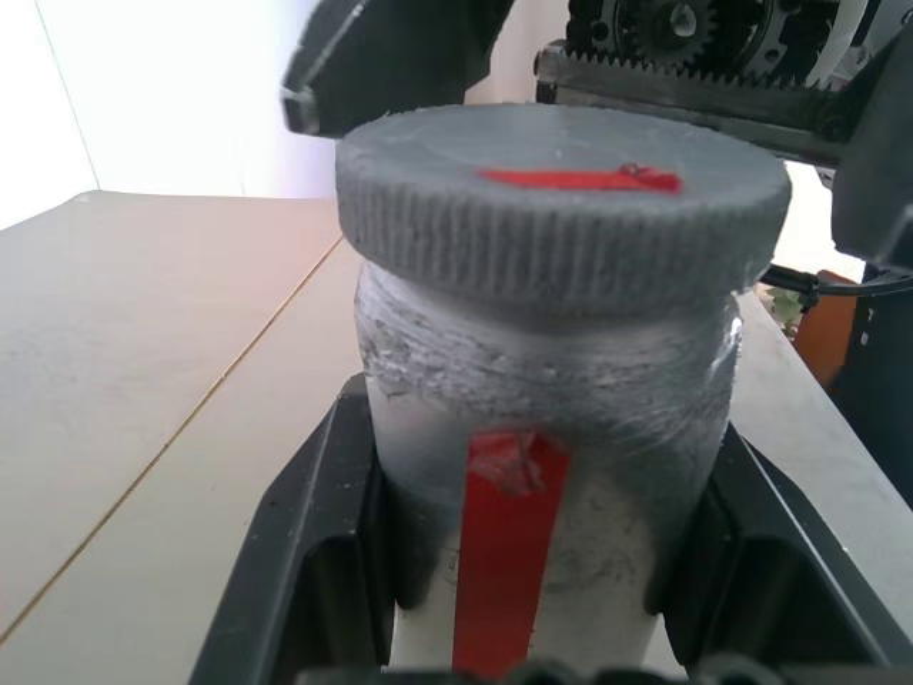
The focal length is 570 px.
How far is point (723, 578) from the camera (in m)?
0.062
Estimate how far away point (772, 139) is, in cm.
9.6
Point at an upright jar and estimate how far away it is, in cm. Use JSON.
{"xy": [549, 471], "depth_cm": 5.5}
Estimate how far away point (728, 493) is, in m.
0.063
